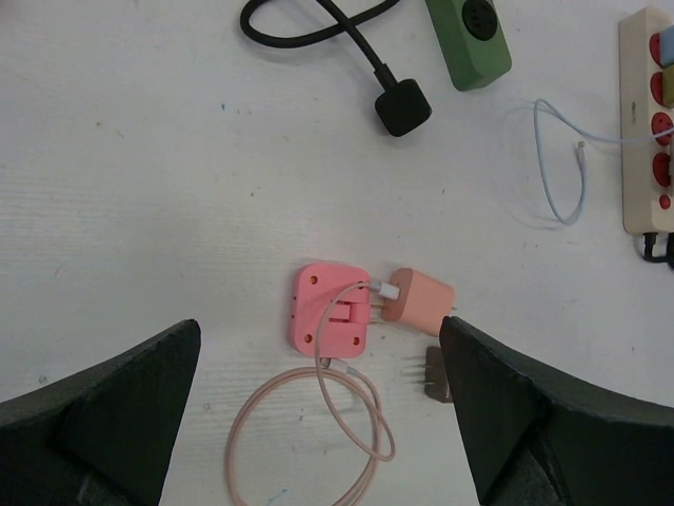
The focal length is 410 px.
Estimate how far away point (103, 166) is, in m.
0.249
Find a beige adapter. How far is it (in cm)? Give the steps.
Pixel: (424, 303)
Opposite edges: (410, 326), (426, 275)
Size in pixels = sqrt((426 - 410)**2 + (326 - 275)**2) = 53 px
Actual size ~ 3.9 cm
Distance from the camera = focal length * actual size / size in pixels = 410 * 3.9 / 53 = 30.2 cm
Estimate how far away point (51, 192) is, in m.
0.237
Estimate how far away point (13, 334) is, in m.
0.226
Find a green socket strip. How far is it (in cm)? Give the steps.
Pixel: (467, 25)
Opposite edges: (441, 48), (501, 28)
Size in pixels = sqrt((501 - 441)**2 + (48 - 28)**2) = 63 px
Actual size ~ 5.3 cm
Distance from the camera = focal length * actual size / size in pixels = 410 * 5.3 / 63 = 34.5 cm
